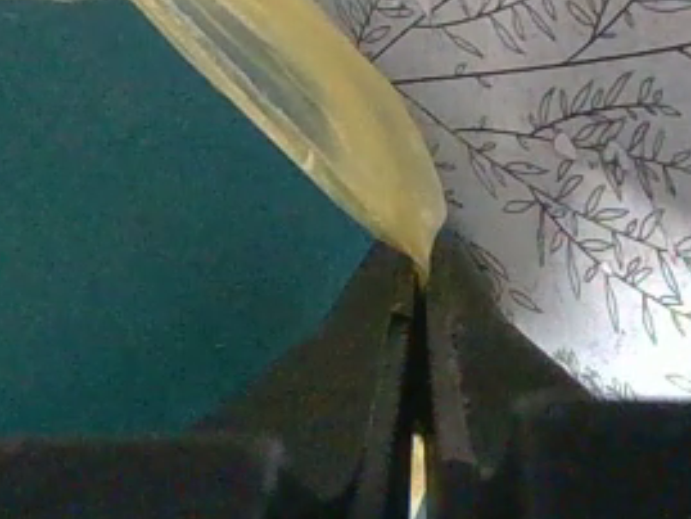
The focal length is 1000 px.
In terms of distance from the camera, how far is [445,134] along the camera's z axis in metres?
0.19

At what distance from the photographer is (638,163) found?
154 millimetres

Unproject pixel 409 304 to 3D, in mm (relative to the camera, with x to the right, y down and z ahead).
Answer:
(7, 5, 115)

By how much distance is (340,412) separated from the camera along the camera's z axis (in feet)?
0.28

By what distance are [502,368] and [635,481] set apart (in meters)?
0.06

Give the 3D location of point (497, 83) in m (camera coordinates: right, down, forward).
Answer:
(0.027, -0.031, 0.172)

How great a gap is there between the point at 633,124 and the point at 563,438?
0.412 ft

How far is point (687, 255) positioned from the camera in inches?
5.97

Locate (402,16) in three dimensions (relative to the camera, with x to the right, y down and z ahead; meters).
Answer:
(0.011, -0.046, 0.186)

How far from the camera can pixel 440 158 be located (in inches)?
7.47

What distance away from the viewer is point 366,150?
14.3 centimetres

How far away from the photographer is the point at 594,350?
17.4 cm

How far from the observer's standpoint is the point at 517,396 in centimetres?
8.7

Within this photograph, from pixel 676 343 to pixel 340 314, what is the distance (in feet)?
0.23

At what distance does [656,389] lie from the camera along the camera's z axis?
0.542ft

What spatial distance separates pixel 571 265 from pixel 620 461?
14.1cm
